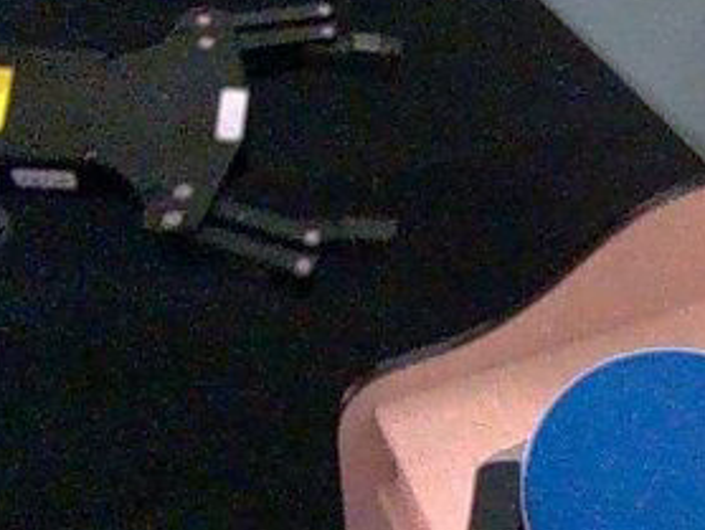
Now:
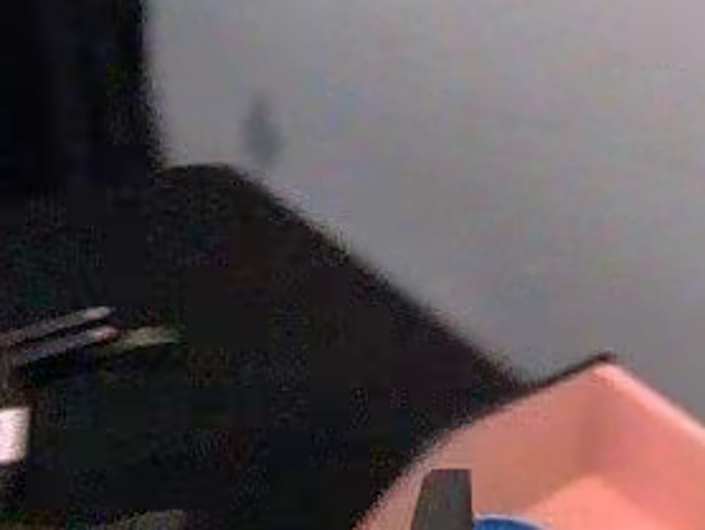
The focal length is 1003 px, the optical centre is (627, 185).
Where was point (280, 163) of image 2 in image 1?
out of view
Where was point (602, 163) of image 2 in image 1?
out of view
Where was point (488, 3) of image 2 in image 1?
out of view
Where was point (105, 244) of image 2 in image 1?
out of view
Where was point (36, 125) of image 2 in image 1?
out of view
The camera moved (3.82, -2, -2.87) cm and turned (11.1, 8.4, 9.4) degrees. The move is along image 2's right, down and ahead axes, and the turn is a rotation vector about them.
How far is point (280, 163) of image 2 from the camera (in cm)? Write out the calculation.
Same point in image 1: out of view, so can't triangulate
Estimated depth ≈ 79.5 cm
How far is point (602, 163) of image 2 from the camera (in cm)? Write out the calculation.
Same point in image 1: out of view, so can't triangulate
Estimated depth ≈ 50.7 cm
